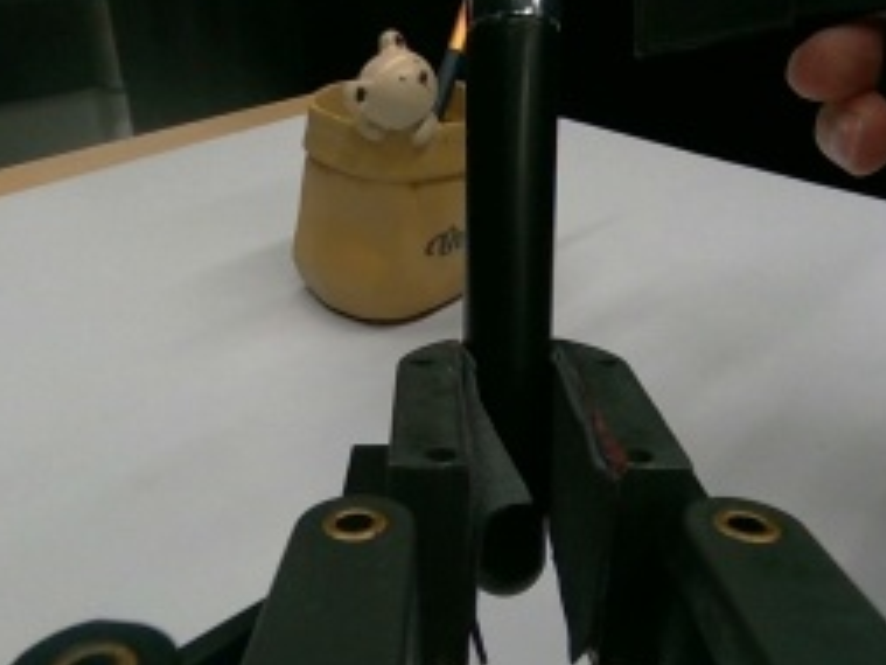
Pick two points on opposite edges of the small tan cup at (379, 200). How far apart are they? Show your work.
Real span ≈ 10.3 cm
Edge pixels: (379, 40), (379, 323)
Span in the image = 323 - 40 = 283 px
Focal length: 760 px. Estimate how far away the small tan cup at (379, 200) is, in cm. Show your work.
Depth = focal length × real span / span in the image = 760 × 10.3 / 283 = 27.7 cm
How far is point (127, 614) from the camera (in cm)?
18.9
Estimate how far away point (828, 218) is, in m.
0.42
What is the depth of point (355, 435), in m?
0.25
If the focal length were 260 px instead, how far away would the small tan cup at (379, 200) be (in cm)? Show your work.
Depth = focal length × real span / span in the image = 260 × 10.3 / 283 = 9.5 cm
